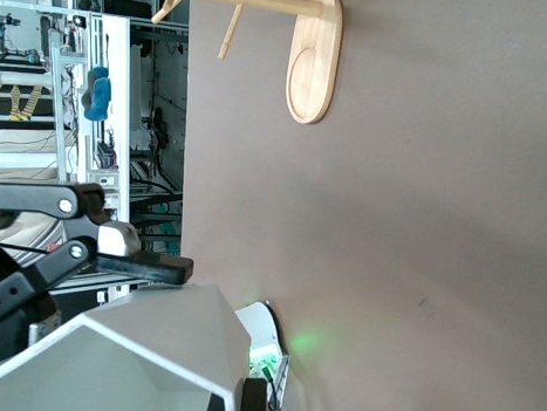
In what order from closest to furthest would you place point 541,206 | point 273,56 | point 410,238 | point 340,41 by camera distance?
1. point 541,206
2. point 410,238
3. point 340,41
4. point 273,56

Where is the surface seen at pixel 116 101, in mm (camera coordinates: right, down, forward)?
(-759, -502, 2222)

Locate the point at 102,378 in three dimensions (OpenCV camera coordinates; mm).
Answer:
(-74, 75, 190)

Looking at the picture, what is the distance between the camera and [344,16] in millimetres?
717

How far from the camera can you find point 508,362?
488mm

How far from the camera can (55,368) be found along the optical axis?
17.1 cm

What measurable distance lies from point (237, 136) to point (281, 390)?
59.1cm

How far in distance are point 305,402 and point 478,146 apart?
0.609m

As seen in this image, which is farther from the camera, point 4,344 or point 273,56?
point 273,56

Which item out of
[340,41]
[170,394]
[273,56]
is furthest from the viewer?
[273,56]

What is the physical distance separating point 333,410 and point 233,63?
78.7 cm

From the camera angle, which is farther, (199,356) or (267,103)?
(267,103)

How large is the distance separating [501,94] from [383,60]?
20.0 centimetres

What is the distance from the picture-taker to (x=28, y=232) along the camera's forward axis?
0.244 meters

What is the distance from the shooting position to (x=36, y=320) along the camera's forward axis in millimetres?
230

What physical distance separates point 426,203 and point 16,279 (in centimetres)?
49.0

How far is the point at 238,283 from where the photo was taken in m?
1.141

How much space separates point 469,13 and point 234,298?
84.8cm

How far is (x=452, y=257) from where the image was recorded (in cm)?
55.2

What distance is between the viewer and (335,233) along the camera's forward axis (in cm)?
76.2

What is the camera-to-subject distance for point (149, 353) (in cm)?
14.4

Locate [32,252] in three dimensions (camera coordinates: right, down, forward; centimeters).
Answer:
(-12.6, 2.5, 23.3)

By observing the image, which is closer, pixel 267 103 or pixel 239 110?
pixel 267 103
